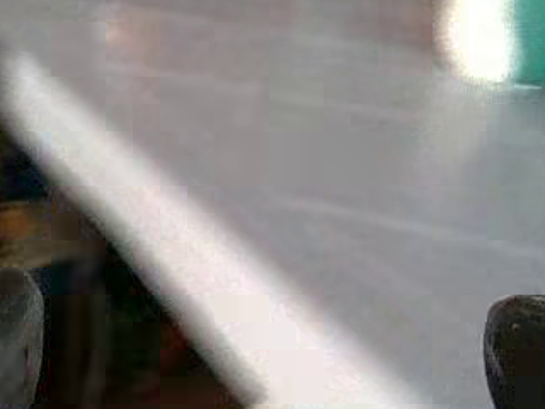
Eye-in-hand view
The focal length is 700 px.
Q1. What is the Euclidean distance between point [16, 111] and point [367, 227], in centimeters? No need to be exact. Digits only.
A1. 22

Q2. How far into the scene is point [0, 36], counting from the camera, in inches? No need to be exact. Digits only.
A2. 15

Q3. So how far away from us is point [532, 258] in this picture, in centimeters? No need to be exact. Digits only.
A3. 23

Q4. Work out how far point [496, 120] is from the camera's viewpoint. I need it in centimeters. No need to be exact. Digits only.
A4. 34

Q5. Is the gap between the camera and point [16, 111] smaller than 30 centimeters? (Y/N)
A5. N

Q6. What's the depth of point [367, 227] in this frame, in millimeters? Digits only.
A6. 236

